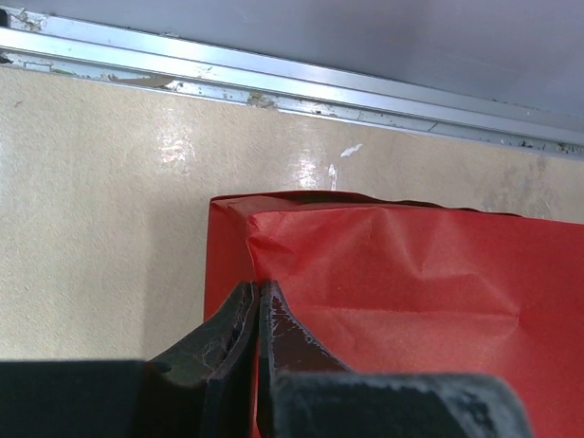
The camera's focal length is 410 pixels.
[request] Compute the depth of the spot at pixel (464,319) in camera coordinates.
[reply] It's roughly 0.212 metres from the lens.
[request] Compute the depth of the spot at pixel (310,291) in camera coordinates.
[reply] It's roughly 0.189 metres from the lens.
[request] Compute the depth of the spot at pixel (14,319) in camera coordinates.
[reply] It's roughly 0.194 metres from the lens.
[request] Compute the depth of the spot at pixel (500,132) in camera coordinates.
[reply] It's roughly 0.309 metres from the lens.
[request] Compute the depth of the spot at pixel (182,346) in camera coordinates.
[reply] It's roughly 0.085 metres from the lens.
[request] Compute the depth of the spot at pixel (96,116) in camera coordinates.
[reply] It's roughly 0.200 metres from the lens.
